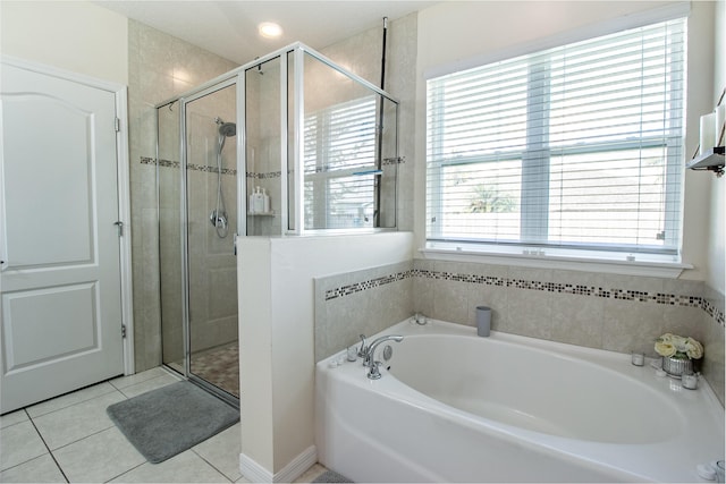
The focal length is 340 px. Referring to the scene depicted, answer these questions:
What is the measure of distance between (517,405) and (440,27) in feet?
7.88

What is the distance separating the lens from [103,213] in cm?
237

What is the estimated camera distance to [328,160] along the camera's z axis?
6.56ft

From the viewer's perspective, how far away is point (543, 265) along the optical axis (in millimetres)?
1954

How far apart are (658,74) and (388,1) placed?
161cm

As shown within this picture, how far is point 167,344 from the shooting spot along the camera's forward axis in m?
2.70

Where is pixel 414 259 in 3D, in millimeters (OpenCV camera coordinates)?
(370, 122, 2436)

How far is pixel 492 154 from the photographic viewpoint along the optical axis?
84.0 inches

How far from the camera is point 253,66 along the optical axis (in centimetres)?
194

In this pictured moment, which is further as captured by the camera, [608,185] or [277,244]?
[608,185]

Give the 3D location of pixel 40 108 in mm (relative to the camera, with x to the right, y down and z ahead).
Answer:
(-1988, -825, 2092)

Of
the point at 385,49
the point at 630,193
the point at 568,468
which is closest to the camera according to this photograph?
the point at 568,468

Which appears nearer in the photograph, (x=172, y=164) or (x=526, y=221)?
(x=526, y=221)

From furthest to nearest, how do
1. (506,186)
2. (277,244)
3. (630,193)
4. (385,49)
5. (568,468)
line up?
1. (385,49)
2. (506,186)
3. (630,193)
4. (277,244)
5. (568,468)

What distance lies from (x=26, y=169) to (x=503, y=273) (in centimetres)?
296

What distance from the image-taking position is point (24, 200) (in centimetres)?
205

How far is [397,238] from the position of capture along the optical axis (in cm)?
224

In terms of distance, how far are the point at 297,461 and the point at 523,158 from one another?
6.68 feet

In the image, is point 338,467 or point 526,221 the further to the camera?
point 526,221

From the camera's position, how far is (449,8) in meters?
2.23

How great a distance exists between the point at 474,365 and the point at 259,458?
127 cm

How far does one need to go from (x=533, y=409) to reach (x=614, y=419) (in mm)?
366

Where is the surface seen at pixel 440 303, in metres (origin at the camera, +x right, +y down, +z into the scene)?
(0.54, 0.42, 2.34)
